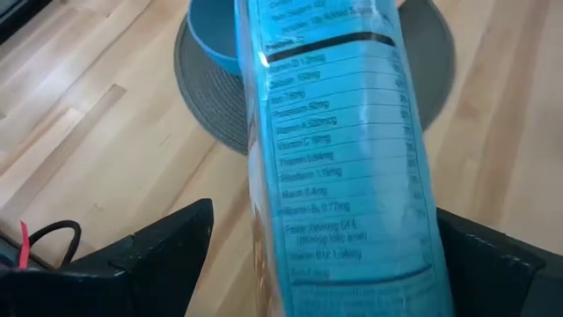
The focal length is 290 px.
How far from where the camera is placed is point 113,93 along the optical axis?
362 mm

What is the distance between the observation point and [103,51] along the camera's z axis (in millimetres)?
387

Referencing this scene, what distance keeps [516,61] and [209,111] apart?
401 mm

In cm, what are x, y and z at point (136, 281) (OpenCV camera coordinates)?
(-3.2, 2.6, 6.1)

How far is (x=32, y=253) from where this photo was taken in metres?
0.292

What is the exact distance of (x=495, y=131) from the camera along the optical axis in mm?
331

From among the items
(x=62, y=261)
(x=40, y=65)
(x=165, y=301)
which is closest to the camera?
(x=165, y=301)

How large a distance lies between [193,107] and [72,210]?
0.174 m

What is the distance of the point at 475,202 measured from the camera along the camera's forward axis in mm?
302

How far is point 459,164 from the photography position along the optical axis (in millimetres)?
318

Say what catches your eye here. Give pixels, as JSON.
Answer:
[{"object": "cereal box", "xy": [342, 167]}]

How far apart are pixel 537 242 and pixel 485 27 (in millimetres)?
287

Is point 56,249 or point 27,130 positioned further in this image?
point 27,130

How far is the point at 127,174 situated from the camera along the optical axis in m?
0.322

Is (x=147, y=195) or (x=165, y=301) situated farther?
(x=147, y=195)

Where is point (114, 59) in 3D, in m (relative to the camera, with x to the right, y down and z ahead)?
(-0.229, -0.138, 0.382)

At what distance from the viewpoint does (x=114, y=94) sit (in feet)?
1.185

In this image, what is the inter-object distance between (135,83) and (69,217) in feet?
0.585
